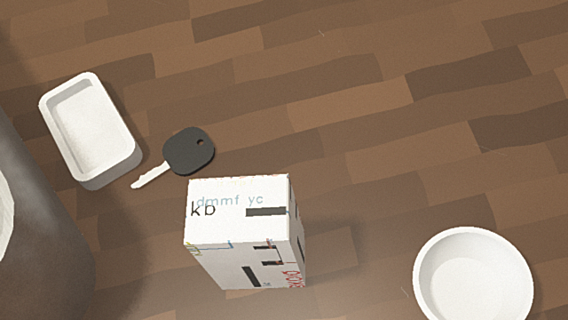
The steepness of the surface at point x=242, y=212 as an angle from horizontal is 0 deg.
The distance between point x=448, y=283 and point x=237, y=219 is 4.4 inches.
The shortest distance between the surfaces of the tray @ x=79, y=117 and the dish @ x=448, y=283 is 6.3 inches.
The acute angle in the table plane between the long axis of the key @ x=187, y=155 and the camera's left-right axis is 34 deg.
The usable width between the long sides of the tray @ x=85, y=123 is 1.2 inches.
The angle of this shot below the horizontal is 62 deg.
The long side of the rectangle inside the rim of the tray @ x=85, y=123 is 2.4 inches.
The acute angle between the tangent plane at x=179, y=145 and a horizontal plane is 0 deg.
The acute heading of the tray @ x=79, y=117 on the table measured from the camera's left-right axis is 58 deg.
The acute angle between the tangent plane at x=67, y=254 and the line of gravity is 0 deg.
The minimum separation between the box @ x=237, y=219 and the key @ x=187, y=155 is 1.6 inches.
